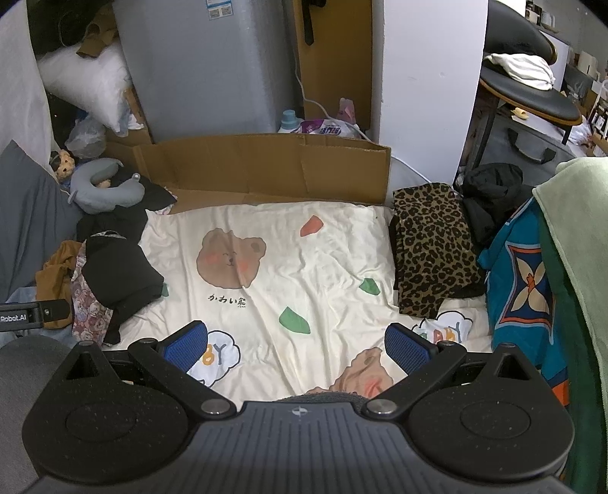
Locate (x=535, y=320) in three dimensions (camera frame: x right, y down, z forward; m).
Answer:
(0.411, 0.110, 0.359)

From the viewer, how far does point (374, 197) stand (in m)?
0.80

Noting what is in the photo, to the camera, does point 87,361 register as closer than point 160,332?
Yes

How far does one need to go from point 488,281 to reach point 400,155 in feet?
1.30

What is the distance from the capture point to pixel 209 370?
55.5 centimetres

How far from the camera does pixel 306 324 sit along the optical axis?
61.3 cm

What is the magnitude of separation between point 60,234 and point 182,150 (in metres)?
0.51

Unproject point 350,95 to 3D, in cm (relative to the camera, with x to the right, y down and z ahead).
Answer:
(17.6, -58.2, 88.0)

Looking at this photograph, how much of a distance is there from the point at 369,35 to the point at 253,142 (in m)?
0.53

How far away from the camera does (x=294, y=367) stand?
551mm

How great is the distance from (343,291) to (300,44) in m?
0.81

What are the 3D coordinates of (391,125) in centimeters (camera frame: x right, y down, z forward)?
(22.7, -33.2, 62.8)

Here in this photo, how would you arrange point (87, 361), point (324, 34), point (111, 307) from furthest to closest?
point (324, 34)
point (111, 307)
point (87, 361)

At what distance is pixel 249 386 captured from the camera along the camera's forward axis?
0.53m

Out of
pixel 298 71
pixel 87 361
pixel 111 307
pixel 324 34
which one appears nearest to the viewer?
pixel 87 361

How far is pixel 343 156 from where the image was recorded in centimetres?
71.5

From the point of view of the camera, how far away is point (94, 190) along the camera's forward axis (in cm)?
71.8

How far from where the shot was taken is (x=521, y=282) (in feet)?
1.40

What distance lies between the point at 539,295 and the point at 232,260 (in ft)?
2.33

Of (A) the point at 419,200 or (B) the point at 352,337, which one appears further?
(A) the point at 419,200

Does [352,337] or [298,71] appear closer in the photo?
[352,337]

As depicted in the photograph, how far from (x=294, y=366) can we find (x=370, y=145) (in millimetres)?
569

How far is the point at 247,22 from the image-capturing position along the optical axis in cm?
53.4
